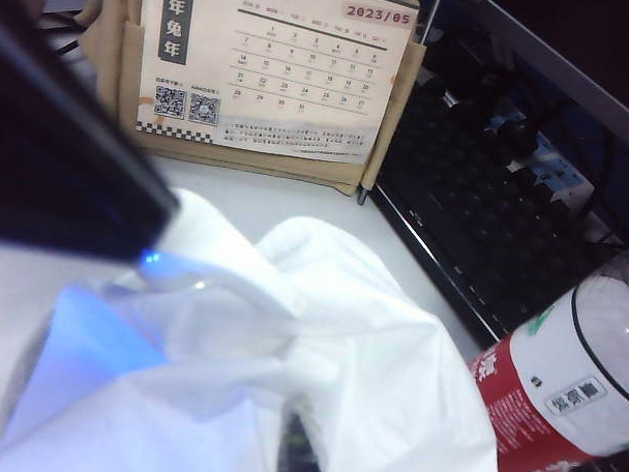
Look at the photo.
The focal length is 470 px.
1. please estimate depth for point [109, 216]
(Unit: cm)
approx. 6.6 cm
2. How far away does point [488, 260] sit from the point where this was shot? (Unit: cm)
approx. 32.0 cm
3. Determine whether point [401, 135] or point [400, 83] is closer to the camera.
point [400, 83]
4. Depth comparison between point [174, 41] and point [470, 13]: which is farther?
point [470, 13]
5. I'd like the distance from the camera to point [129, 129]. (Unit: cm)
approx. 30.4 cm
